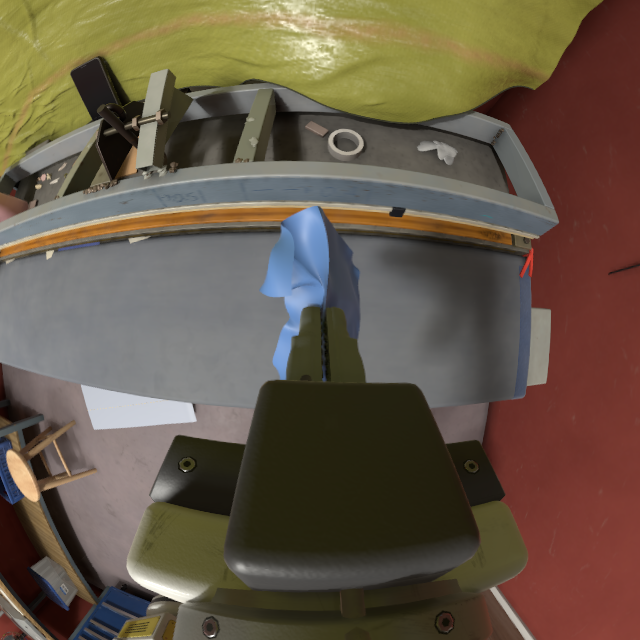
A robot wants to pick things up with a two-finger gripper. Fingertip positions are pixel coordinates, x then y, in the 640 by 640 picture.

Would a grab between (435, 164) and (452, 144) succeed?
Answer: Yes

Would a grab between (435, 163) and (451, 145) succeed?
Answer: Yes

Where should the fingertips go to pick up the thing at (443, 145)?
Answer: [[439, 165], [440, 140]]

